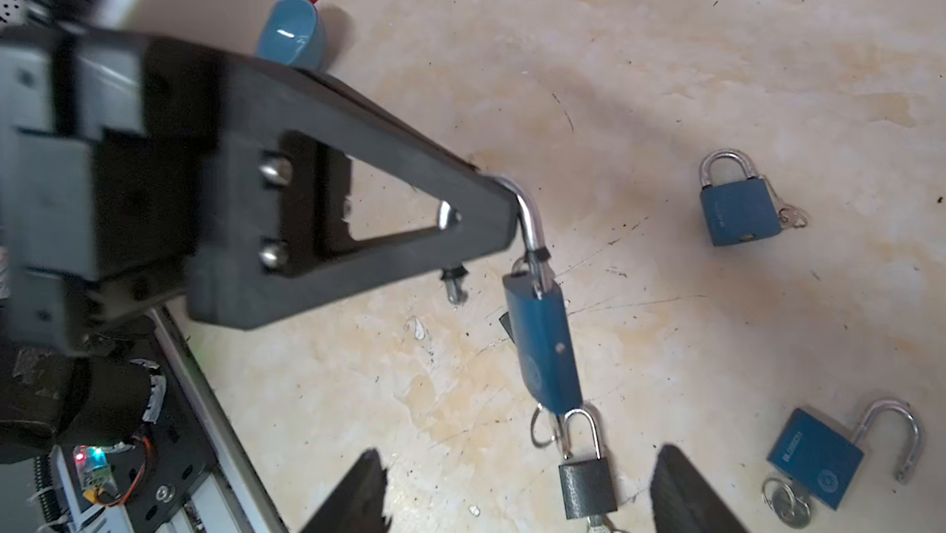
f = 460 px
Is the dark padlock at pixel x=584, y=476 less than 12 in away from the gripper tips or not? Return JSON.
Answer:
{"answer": true}
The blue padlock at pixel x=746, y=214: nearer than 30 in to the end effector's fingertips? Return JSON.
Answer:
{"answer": true}
